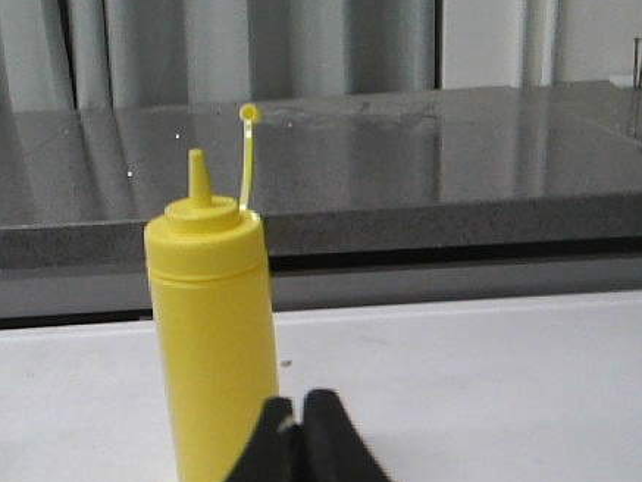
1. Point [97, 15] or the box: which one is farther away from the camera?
I can't spot any box.
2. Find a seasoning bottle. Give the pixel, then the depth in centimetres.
[213, 334], 36.0cm
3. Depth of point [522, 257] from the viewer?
It's 65.7cm away.
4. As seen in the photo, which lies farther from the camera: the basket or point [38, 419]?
I don't see the basket anywhere in the frame.
